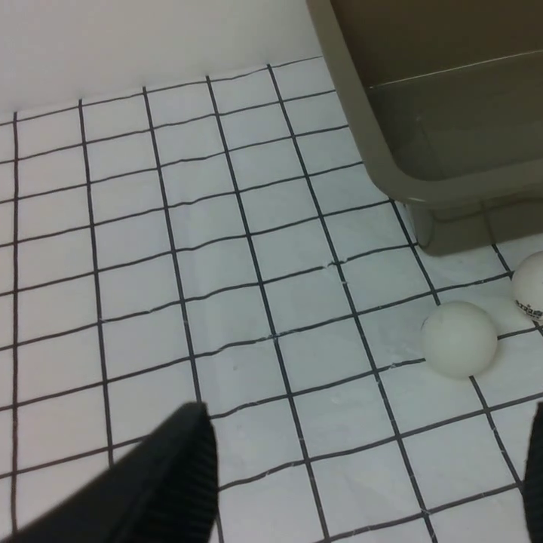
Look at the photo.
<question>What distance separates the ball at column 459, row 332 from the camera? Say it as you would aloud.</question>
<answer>Fourteen inches.</answer>
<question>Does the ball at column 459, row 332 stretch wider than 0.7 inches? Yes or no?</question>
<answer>Yes.</answer>
